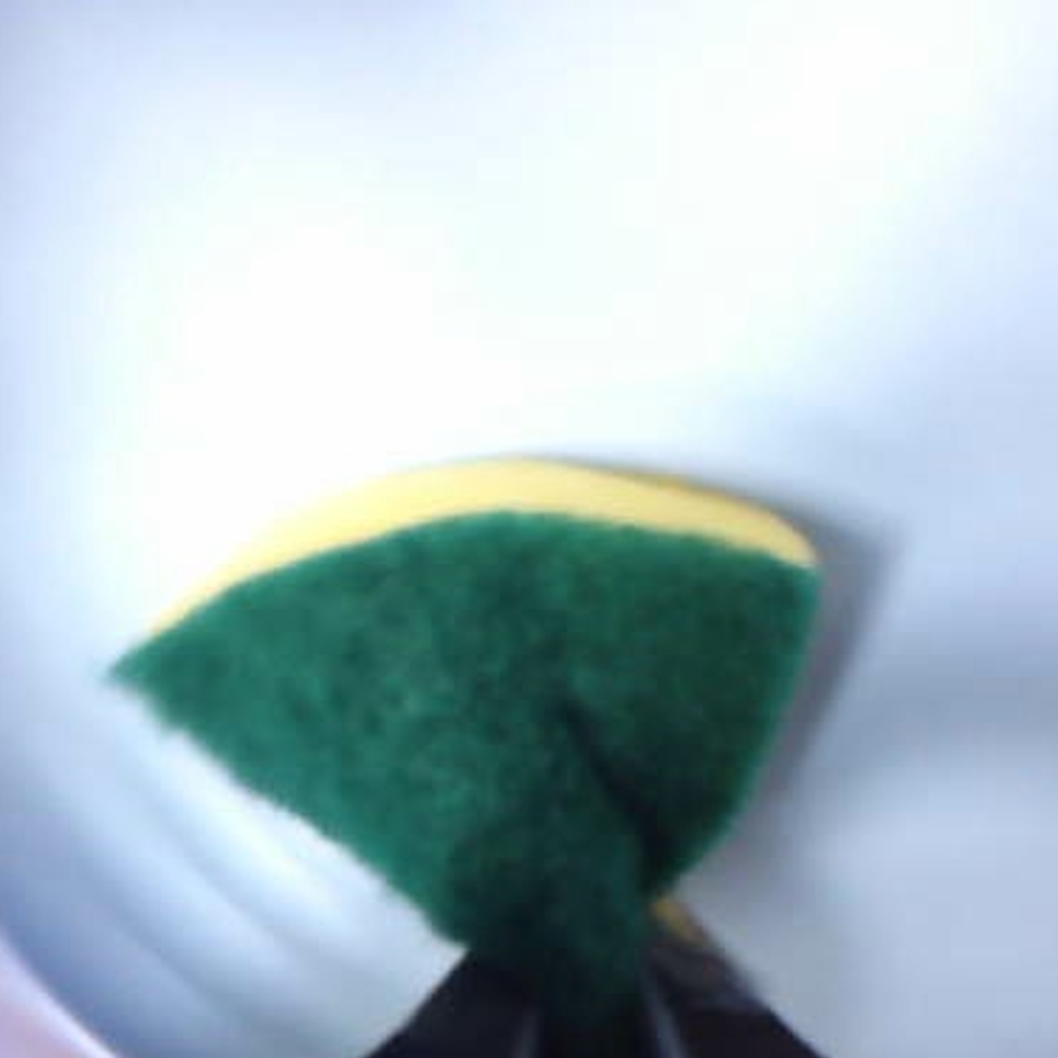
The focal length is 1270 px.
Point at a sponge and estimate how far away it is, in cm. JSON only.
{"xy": [506, 675], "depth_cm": 13.4}
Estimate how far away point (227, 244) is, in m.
0.136
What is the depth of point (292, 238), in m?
0.135
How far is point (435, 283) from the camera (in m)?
0.135
